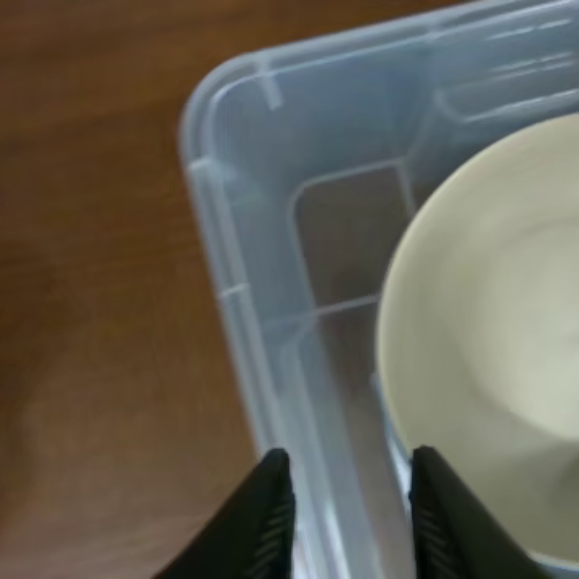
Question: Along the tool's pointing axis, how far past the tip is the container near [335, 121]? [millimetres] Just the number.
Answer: 163

